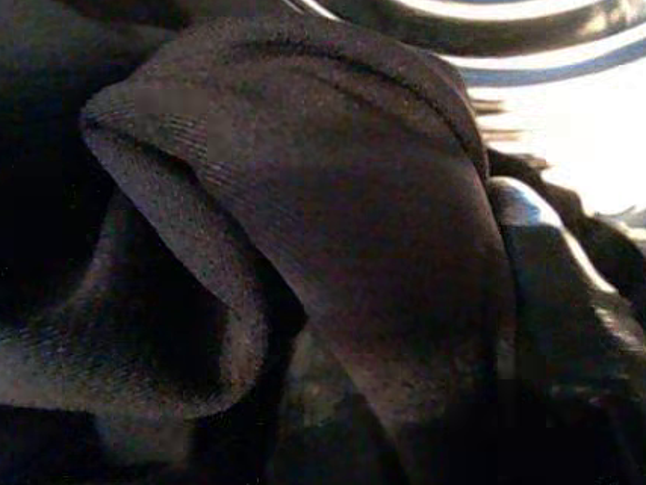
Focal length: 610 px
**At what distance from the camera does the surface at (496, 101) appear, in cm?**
42.1

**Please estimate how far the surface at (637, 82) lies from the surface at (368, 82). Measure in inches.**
14.6

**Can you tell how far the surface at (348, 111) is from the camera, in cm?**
6.5

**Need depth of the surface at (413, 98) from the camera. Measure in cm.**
6.9

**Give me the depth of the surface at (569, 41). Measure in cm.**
41.2

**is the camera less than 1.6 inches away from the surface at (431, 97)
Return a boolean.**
false

